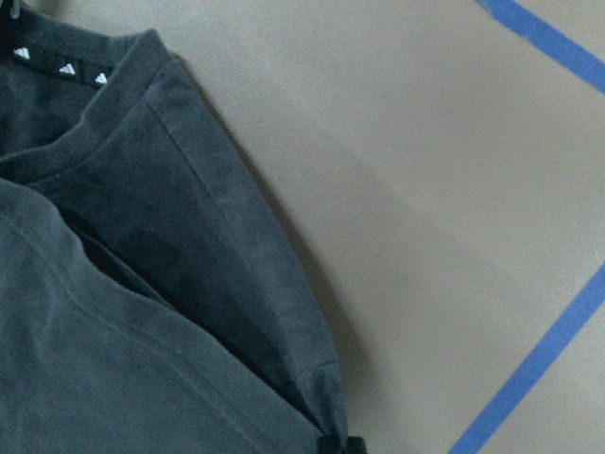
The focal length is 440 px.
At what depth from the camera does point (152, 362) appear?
185 millimetres

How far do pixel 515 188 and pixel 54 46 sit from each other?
0.697 ft

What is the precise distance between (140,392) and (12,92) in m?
0.149

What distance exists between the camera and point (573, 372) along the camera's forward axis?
7.29 inches

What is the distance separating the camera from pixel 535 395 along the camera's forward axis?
18.8 cm

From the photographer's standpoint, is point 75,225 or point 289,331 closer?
point 289,331

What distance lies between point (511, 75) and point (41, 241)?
0.216m

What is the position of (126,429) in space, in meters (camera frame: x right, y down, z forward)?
(-0.078, 0.090, 0.192)

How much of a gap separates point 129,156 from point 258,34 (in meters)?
0.078

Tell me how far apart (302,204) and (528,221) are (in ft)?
0.314

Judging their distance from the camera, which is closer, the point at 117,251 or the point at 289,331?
the point at 289,331

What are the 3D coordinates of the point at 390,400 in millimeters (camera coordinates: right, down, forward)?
(39, 78, 195)

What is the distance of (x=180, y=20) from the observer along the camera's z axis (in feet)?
0.632

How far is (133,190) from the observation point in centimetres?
19.7

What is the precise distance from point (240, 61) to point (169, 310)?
0.366 feet

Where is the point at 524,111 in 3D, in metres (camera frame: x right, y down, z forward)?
(0.091, -0.047, 0.179)

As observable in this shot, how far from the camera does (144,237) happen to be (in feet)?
0.648

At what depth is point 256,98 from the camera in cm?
19.2

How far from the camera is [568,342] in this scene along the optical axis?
185mm

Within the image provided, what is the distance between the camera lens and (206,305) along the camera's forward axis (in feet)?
0.627
